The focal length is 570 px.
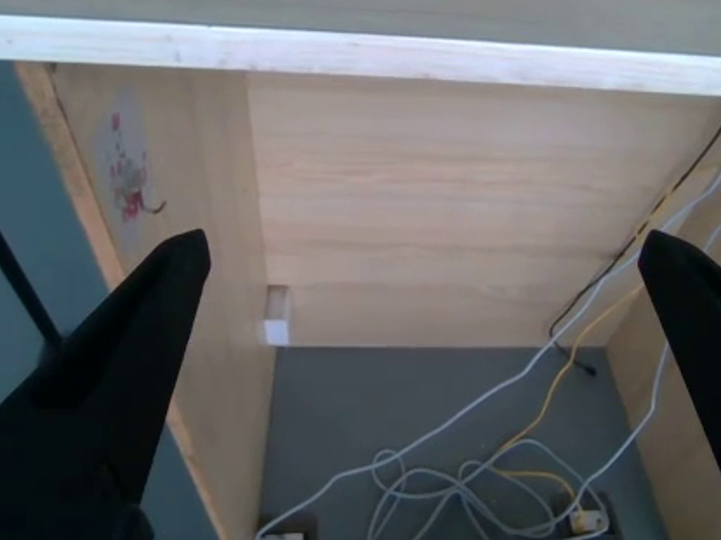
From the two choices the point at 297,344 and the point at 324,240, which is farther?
the point at 297,344

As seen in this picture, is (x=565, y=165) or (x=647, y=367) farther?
(x=647, y=367)

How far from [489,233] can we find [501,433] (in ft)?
1.32

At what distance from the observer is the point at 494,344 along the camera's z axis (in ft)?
4.06

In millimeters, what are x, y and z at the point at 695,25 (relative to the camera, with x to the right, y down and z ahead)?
(140, -102, 238)

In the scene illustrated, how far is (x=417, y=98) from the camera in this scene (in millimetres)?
807

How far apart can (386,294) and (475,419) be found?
0.30m

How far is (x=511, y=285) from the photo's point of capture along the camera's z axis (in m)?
1.10

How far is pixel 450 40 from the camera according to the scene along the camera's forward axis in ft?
0.70

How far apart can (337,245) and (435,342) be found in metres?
0.35

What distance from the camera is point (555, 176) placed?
0.91 m

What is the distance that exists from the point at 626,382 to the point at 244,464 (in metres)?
0.77

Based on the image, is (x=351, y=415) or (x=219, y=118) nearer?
(x=219, y=118)

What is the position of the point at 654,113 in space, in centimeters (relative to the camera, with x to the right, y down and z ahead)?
(42.5, -22.6, 82.9)

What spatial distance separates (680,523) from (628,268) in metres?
0.45

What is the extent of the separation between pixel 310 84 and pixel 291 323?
18.02 inches

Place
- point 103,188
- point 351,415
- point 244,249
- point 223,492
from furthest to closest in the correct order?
1. point 351,415
2. point 244,249
3. point 223,492
4. point 103,188

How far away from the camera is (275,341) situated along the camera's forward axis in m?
1.06

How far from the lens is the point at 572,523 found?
102.9 cm

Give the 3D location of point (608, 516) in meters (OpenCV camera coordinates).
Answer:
(0.451, 0.447, 1.040)

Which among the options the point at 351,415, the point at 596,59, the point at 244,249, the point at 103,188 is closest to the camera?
the point at 596,59

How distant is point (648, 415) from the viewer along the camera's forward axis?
1.09 m

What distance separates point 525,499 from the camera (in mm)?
1053
